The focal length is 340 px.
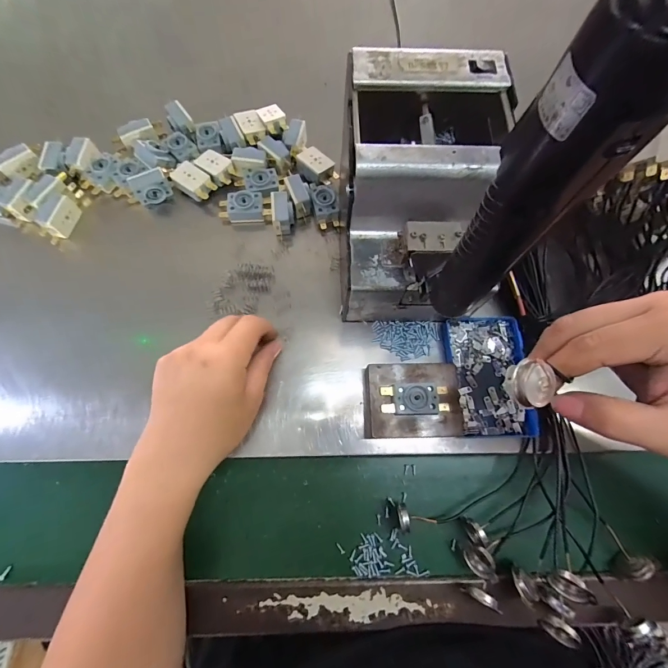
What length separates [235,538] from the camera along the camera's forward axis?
1.011 feet

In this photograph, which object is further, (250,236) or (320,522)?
(250,236)

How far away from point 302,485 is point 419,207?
0.870 ft

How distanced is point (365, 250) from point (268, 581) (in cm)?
29.8

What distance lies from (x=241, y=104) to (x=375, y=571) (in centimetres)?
63.8

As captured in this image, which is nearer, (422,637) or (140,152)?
(422,637)

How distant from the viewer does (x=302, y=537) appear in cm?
31.0

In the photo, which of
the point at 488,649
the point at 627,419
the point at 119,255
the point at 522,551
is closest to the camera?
the point at 627,419

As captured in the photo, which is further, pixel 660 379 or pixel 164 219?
pixel 164 219

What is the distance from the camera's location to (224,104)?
0.525 meters

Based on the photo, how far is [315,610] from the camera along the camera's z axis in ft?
0.955

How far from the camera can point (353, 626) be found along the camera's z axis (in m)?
0.288

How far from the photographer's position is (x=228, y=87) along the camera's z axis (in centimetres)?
52.1

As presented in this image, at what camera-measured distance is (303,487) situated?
0.322 metres

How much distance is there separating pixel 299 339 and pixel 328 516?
0.169m

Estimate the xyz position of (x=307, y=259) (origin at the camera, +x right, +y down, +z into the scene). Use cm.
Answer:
(-2.9, -8.0, 36.9)

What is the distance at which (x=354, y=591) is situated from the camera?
295 mm

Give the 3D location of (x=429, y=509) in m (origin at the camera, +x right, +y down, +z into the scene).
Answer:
(0.089, 0.164, 0.320)

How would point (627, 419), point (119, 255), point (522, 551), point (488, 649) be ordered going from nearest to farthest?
point (627, 419), point (488, 649), point (522, 551), point (119, 255)

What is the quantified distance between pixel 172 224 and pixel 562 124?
0.387m

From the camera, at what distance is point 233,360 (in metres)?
0.251

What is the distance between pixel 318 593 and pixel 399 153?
1.171ft

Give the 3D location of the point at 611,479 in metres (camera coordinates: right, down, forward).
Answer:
(0.272, 0.142, 0.336)
